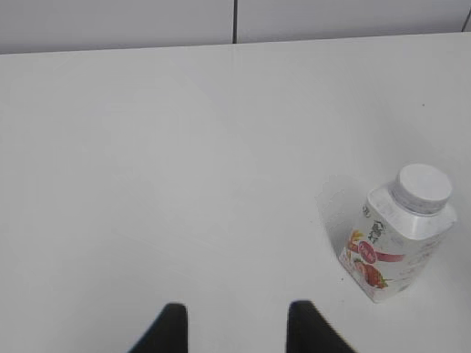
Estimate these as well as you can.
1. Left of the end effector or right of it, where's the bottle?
Right
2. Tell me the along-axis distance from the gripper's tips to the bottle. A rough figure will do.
Around 0.19 m
